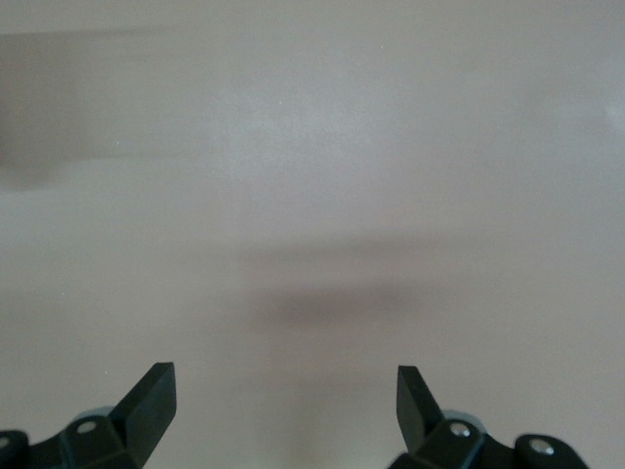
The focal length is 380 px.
Quick one: depth of pixel (503,210) in centimetres? Answer in JSON.
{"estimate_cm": 55.4}
the depth at pixel (303,81) in centimetres? Answer in JSON.
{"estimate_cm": 52.8}
Taking depth into account, what's the distance between pixel (255,200) and pixel (437,29) in centimetres? Answer in JSON.
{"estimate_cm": 34.8}
What's the z-distance of pixel (294,211) from the camera in centimetres? Answer in JSON.
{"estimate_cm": 55.4}
